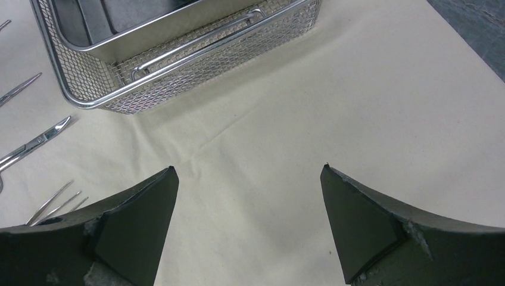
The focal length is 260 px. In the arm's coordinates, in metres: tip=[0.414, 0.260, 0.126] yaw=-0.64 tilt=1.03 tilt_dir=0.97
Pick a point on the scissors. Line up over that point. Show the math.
Scissors: at (18, 154)
Going straight down, the gripper lands at: (256, 176)
Error right in the image ≈ -0.267 m
Error up in the image ≈ 0.023 m
Image right, in the arm's axes = (cos(yaw), sin(yaw)) = (cos(-0.64), sin(-0.64)) = (0.802, -0.597)
Image up, in the arm's axes = (-sin(yaw), cos(yaw)) = (0.597, 0.802)
Move = error right × image right + error up × image up = -0.267 × (0.802, -0.597) + 0.023 × (0.597, 0.802) = (-0.200, 0.178) m
Goal = tip + move = (0.414, 0.260) + (-0.200, 0.178) = (0.214, 0.438) m
Distance to move = √((-0.200)² + 0.178²) = 0.268 m
Lined up before moving (within 0.02 m)? 0.268 ≥ 0.02, so no
